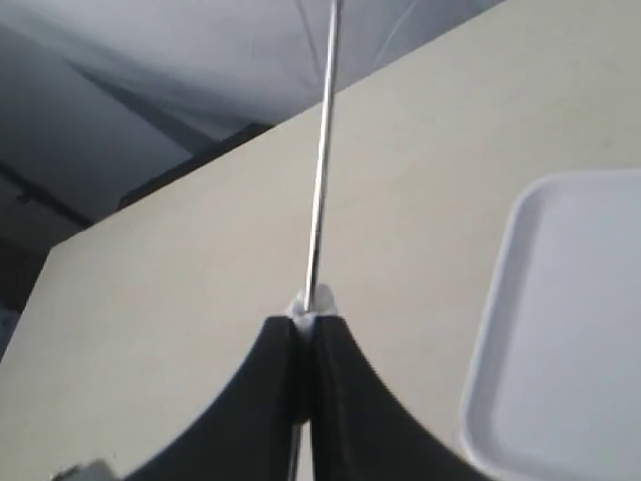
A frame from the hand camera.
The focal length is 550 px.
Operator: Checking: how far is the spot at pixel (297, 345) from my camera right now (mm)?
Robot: 106
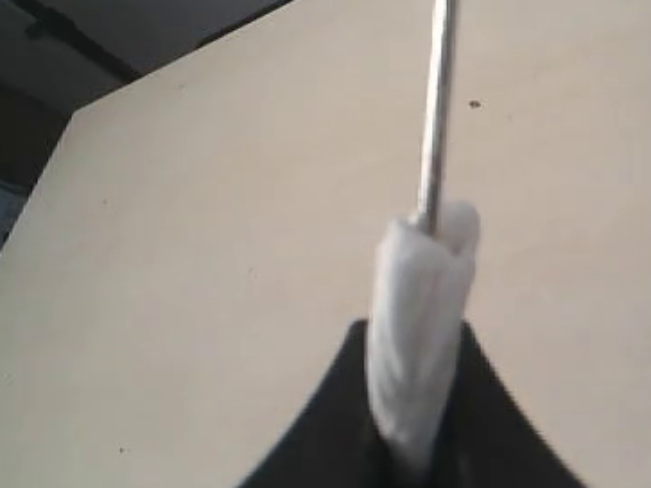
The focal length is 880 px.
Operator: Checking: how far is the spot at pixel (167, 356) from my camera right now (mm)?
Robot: 610
